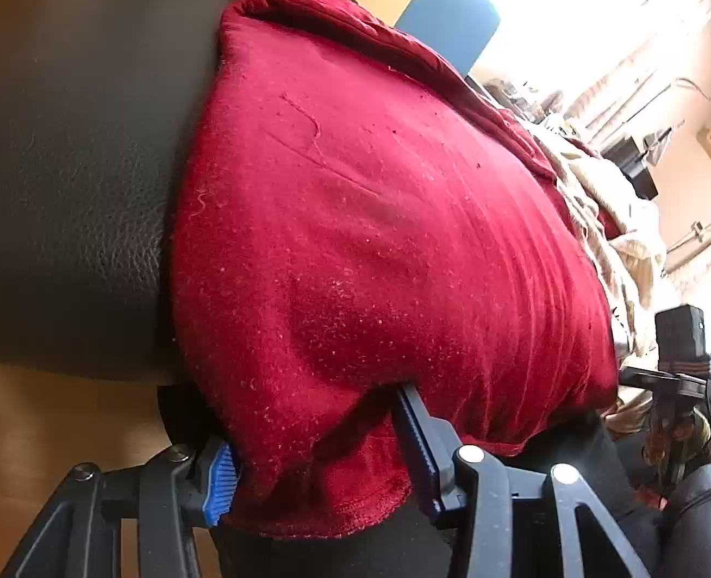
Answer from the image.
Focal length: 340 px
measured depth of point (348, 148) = 11.9 cm.
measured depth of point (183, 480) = 6.2 cm.
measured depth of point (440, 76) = 26.4 cm.
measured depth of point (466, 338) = 12.0 cm.
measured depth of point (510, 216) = 18.6 cm.
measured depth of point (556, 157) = 45.0 cm.
